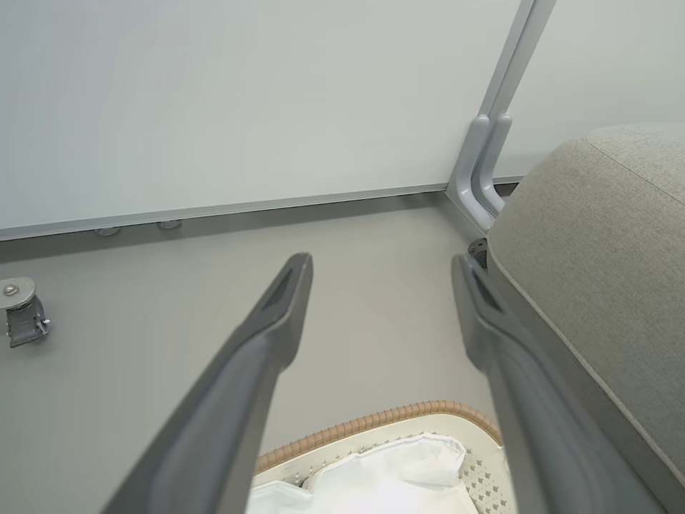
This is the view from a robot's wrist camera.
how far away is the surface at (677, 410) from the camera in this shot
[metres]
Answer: roughly 0.324 m
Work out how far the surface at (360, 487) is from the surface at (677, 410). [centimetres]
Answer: roughly 33.5 cm
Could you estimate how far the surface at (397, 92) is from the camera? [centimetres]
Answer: roughly 54.8 cm
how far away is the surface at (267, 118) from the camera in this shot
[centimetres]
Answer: roughly 50.6 cm
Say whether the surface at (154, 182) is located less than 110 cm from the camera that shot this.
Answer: yes
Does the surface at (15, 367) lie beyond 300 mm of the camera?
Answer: yes
